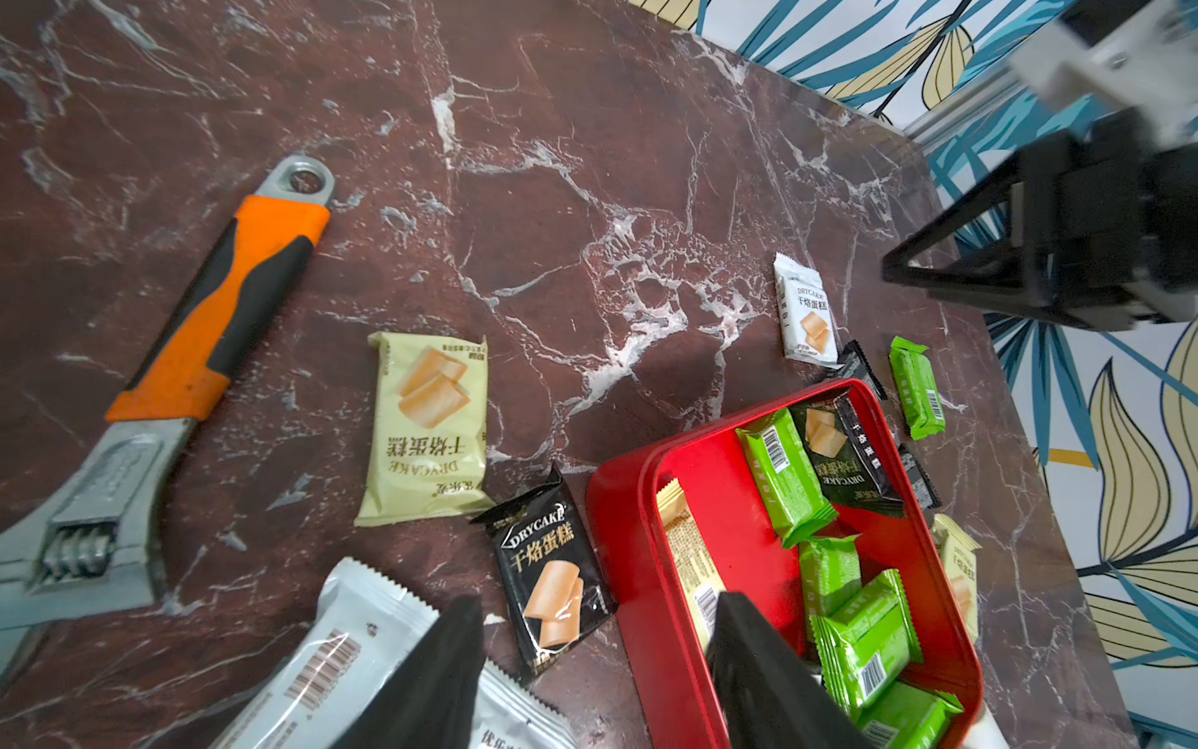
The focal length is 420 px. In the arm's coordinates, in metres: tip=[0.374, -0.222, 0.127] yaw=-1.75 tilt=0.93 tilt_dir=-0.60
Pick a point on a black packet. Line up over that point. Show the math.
Black packet: pixel (534, 526)
Where the gripper would land: (475, 575)
Offset right in the picture ~ 0.019 m
Offset up in the picture ~ 0.020 m
Picture right, in the arm's axes = (cos(yaw), sin(yaw)) = (cos(-1.75), sin(-1.75)) = (-0.178, -0.984)
Picture up, in the arm's axes = (-sin(yaw), cos(yaw)) = (0.984, -0.178)
Move = offset right * picture right + offset up * picture up = 0.019 * (-0.178, -0.984) + 0.020 * (0.984, -0.178) = (0.016, -0.022) m
Goal = tip + move = (0.374, -0.222) + (0.016, -0.022) = (0.390, -0.244) m
Distance to move = sqrt(0.016**2 + (-0.022)**2) = 0.027 m
Lined up before the move (within 0.02 m)? 0.027 >= 0.02, so no
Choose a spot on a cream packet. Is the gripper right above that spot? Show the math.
Cream packet: pixel (430, 399)
Where the gripper would land: (475, 575)
Offset right in the picture ~ -0.031 m
Offset up in the picture ~ 0.068 m
Picture right, in the arm's axes = (cos(yaw), sin(yaw)) = (cos(-1.75), sin(-1.75)) = (-0.178, -0.984)
Picture up, in the arm's axes = (-sin(yaw), cos(yaw)) = (0.984, -0.178)
Move = offset right * picture right + offset up * picture up = -0.031 * (-0.178, -0.984) + 0.068 * (0.984, -0.178) = (0.072, 0.018) m
Goal = tip + move = (0.374, -0.222) + (0.072, 0.018) = (0.446, -0.204) m
Distance to move = sqrt(0.072**2 + 0.018**2) = 0.074 m
Lined up (within 0.02 m)? 0.074 >= 0.02, so no
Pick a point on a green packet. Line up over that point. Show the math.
Green packet: pixel (800, 510)
Where the gripper would land: (475, 575)
Offset right in the picture ~ 0.194 m
Offset up in the picture ~ 0.030 m
Picture right, in the arm's axes = (cos(yaw), sin(yaw)) = (cos(-1.75), sin(-1.75)) = (-0.178, -0.984)
Picture up, in the arm's axes = (-sin(yaw), cos(yaw)) = (0.984, -0.178)
Move = offset right * picture right + offset up * picture up = 0.194 * (-0.178, -0.984) + 0.030 * (0.984, -0.178) = (-0.005, -0.196) m
Goal = tip + move = (0.374, -0.222) + (-0.005, -0.196) = (0.369, -0.418) m
Distance to move = sqrt((-0.005)**2 + (-0.196)**2) = 0.196 m
Lined up before the move (within 0.02 m)? 0.196 >= 0.02, so no
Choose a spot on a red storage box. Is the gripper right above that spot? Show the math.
Red storage box: pixel (634, 477)
Where the gripper would land: (475, 575)
Offset right in the picture ~ 0.052 m
Offset up in the picture ~ 0.038 m
Picture right, in the arm's axes = (cos(yaw), sin(yaw)) = (cos(-1.75), sin(-1.75)) = (-0.178, -0.984)
Picture up, in the arm's axes = (-sin(yaw), cos(yaw)) = (0.984, -0.178)
Move = offset right * picture right + offset up * picture up = 0.052 * (-0.178, -0.984) + 0.038 * (0.984, -0.178) = (0.028, -0.058) m
Goal = tip + move = (0.374, -0.222) + (0.028, -0.058) = (0.402, -0.280) m
Distance to move = sqrt(0.028**2 + (-0.058)**2) = 0.064 m
Lined up (within 0.02 m)? 0.064 >= 0.02, so no
